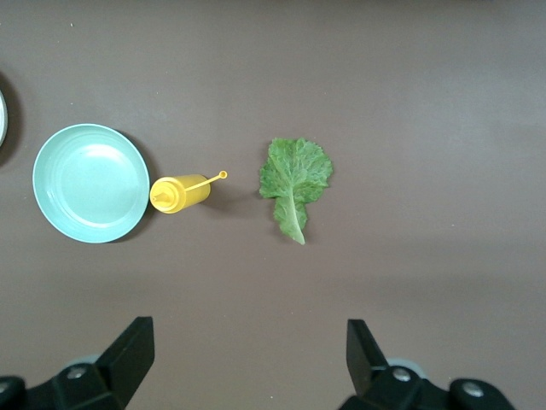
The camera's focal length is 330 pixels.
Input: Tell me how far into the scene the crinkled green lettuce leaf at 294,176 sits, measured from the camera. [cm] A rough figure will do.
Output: 53 cm
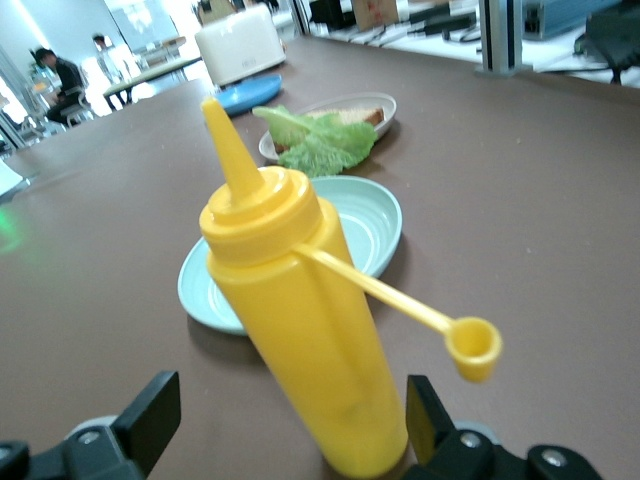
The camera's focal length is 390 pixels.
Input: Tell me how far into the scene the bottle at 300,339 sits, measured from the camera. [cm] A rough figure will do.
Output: 12 cm
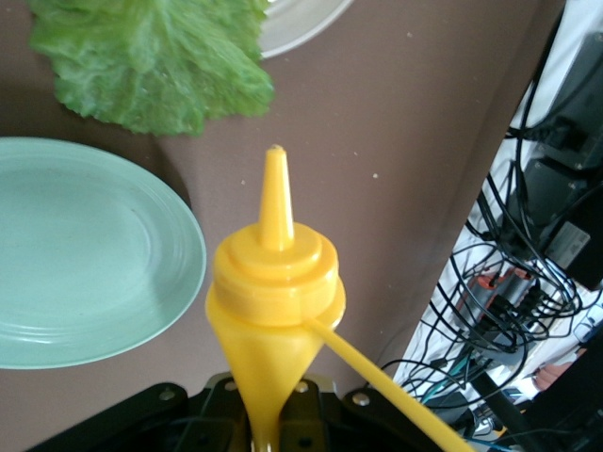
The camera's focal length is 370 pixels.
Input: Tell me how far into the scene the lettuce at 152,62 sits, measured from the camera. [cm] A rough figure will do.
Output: 19 cm
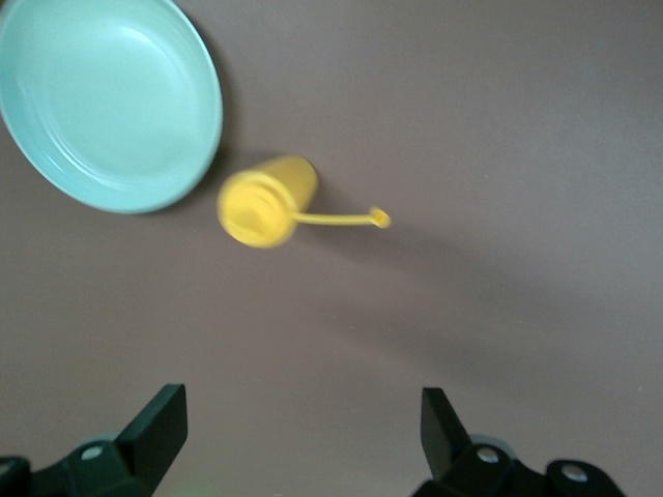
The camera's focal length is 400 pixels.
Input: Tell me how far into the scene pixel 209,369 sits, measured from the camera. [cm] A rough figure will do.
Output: 46 cm
